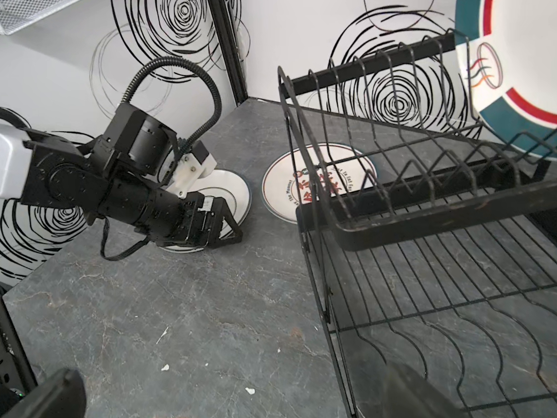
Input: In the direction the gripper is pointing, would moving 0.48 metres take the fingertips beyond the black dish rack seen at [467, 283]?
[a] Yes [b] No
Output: a
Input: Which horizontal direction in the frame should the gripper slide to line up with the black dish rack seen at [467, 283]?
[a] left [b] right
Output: b
